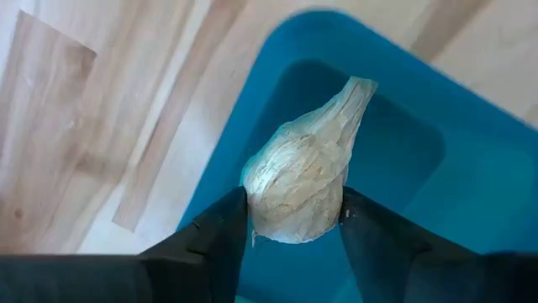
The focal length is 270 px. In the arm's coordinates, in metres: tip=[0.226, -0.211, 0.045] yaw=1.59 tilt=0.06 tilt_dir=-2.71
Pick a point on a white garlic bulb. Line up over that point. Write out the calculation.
White garlic bulb: pixel (304, 168)
Going straight down, the gripper lands at: (296, 201)
Error right in the picture ≈ 0.002 m
Error up in the picture ≈ 0.017 m
Picture right, in the arm's axes = (cos(yaw), sin(yaw)) = (cos(1.59), sin(1.59)) = (-0.019, 1.000)
Picture up, in the arm's axes = (-sin(yaw), cos(yaw)) = (-1.000, -0.019)
Move = error right * picture right + error up * picture up = 0.002 * (-0.019, 1.000) + 0.017 * (-1.000, -0.019) = (-0.017, 0.002) m
New position = tip + move = (0.226, -0.211) + (-0.017, 0.002) = (0.209, -0.209) m
Length of the move = sqrt((-0.017)^2 + 0.002^2) = 0.017 m
Lined up to begin with (within 0.02 m)? 0.017 < 0.02, so yes
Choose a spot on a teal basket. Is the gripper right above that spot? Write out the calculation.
Teal basket: pixel (437, 194)
Going straight down, the gripper lands at: (296, 201)
Error right in the picture ≈ 0.090 m
Error up in the picture ≈ -0.021 m (measured parallel to the ground, though from here the point appears above the landing spot)
Picture right, in the arm's axes = (cos(yaw), sin(yaw)) = (cos(1.59), sin(1.59)) = (-0.019, 1.000)
Picture up, in the arm's axes = (-sin(yaw), cos(yaw)) = (-1.000, -0.019)
Move = error right * picture right + error up * picture up = 0.090 * (-0.019, 1.000) + (-0.021) * (-1.000, -0.019) = (0.019, 0.090) m
New position = tip + move = (0.226, -0.211) + (0.019, 0.090) = (0.245, -0.121) m
Length of the move = sqrt(0.019^2 + 0.090^2) = 0.092 m
Lined up (within 0.02 m)? 0.092 >= 0.02, so no
